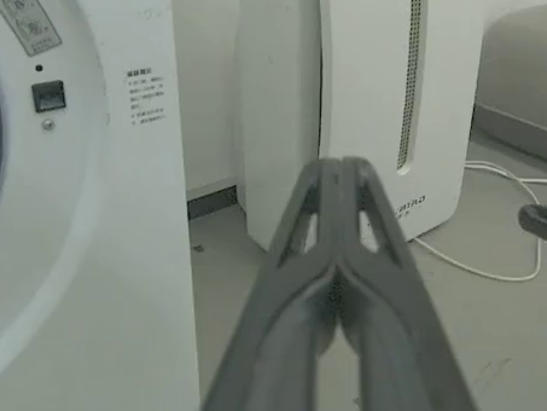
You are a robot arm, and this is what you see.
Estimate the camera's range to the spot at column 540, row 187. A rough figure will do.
126 cm
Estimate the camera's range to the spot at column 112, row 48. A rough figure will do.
44 cm
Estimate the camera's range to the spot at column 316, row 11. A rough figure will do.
81 cm
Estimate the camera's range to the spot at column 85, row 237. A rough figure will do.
51 cm
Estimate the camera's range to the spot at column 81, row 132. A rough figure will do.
48 cm
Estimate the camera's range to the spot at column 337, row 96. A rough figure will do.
82 cm
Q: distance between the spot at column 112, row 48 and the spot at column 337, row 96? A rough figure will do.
43 cm
